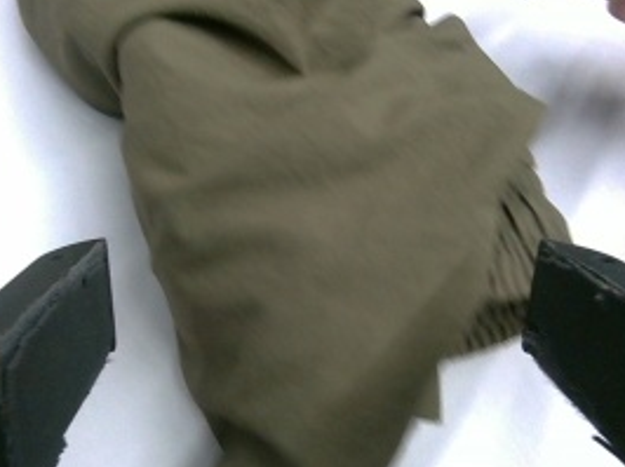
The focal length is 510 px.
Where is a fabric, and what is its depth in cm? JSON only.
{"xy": [318, 207], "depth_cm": 12.2}
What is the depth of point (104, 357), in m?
0.095
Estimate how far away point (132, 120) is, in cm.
13.8
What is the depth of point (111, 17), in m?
0.147
